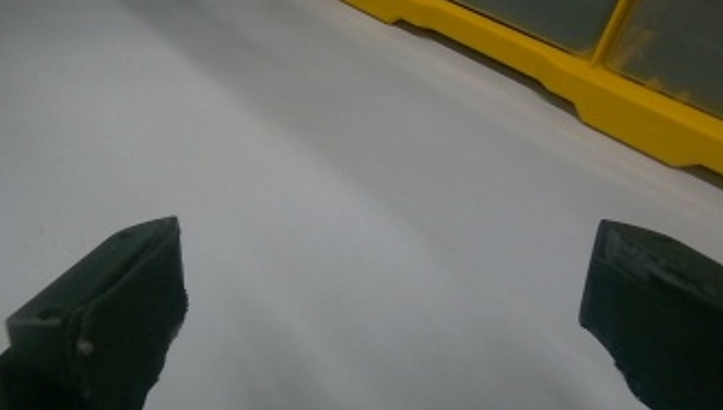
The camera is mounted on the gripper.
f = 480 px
**Question:** For this image, determine the depth of the surface at [546, 73]. Answer in a sentence.
**Answer:** The surface at [546, 73] lies at roughly 26.4cm from the camera.

**Question:** Determine whether the surface at [675, 303] is positioned farther from the camera than the surface at [23, 126]. (yes/no)
**Answer:** no

**Question:** Estimate the true distance between the surface at [577, 270] and the surface at [31, 3]. Answer in a sentence.
**Answer:** A string stretched from the surface at [577, 270] to the surface at [31, 3] would measure 38.1cm.

**Question:** Report the point-to-point distance between the surface at [458, 314] and the surface at [546, 73]. Answer in a sentence.
**Answer:** The surface at [458, 314] and the surface at [546, 73] sit about 15.5cm from each other.

**Question:** How far is the surface at [31, 3] from where the picture was taken? Answer in a sentence.
**Answer:** The camera's distance to the surface at [31, 3] comes out to 32.2cm.

**Question:** Range to the surface at [458, 314]? Answer in a sentence.
**Answer:** The surface at [458, 314] has a depth from the camera of 17.8cm.

**Question:** What's the depth to the surface at [577, 270]? Answer in a sentence.
**Answer:** The depth of the surface at [577, 270] is 19.5cm.

